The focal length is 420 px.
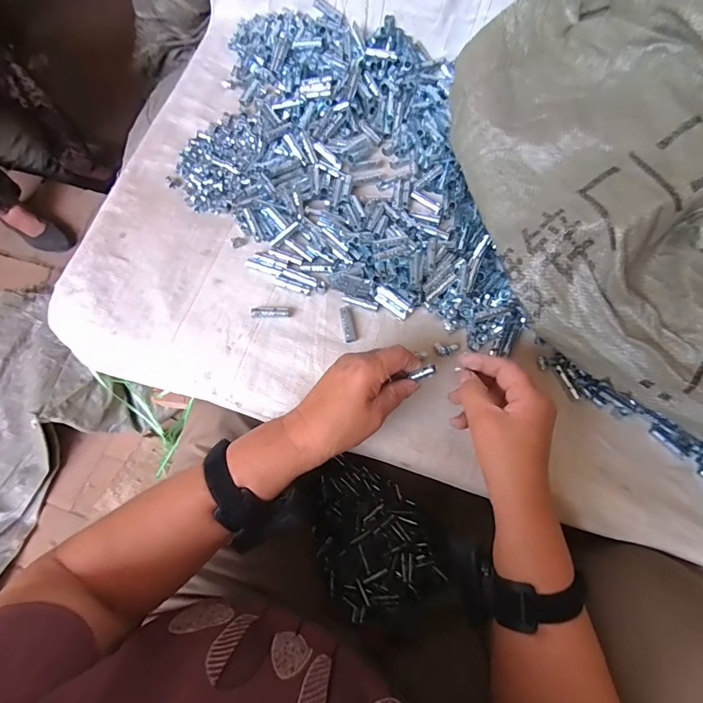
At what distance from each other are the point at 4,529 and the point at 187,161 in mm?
766

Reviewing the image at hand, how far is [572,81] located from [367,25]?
0.28 meters

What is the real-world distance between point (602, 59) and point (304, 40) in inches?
14.10

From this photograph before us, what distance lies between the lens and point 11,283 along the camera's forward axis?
109.1 cm

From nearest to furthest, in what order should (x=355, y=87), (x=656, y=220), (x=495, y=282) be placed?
(x=656, y=220) < (x=495, y=282) < (x=355, y=87)

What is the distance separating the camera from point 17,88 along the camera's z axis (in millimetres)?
996

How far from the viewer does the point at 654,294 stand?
0.39 metres

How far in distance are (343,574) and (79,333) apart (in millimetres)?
496

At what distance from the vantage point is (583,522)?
40.5 cm

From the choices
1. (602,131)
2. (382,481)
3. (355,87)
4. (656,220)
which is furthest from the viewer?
(382,481)

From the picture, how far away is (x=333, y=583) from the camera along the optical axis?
64.4 cm

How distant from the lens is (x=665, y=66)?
1.250ft

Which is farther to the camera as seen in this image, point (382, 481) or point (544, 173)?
point (382, 481)

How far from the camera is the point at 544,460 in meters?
0.34

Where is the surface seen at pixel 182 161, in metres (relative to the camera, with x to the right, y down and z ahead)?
(-0.208, -0.234, 0.525)

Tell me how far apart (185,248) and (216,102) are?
0.22m

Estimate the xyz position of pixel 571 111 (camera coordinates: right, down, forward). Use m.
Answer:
(0.221, -0.241, 0.422)

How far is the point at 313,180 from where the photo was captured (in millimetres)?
517

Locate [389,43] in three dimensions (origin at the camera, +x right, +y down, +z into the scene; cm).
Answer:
(5.0, -39.6, 54.5)

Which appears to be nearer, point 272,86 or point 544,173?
point 544,173

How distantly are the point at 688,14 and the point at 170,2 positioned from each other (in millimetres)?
1394

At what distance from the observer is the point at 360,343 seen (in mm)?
466
